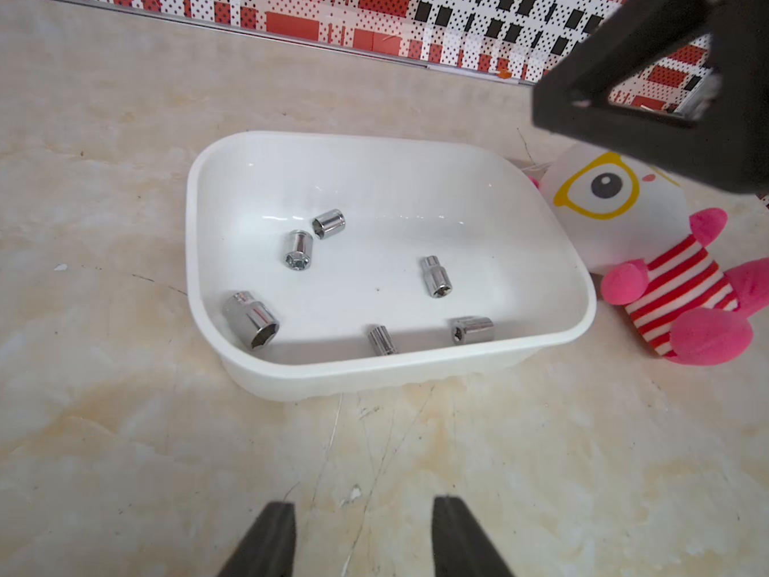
**Question:** The plush doll remains still. In the picture, must the small chrome socket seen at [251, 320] travel down or up to get to it? Format: JSON
**Answer:** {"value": "up"}

**Question:** With the gripper held still, would the plush doll need to move right to line up with it? Format: JSON
**Answer:** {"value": false}

**Question:** Would a person carrying the plush doll over to the small chrome socket have to move it toward the right or the left side of the photo? Format: JSON
**Answer:** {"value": "left"}

**Question:** If the gripper were moved 6 cm forward, would its fingertips pass beyond the small chrome socket? Format: JSON
**Answer:** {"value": false}

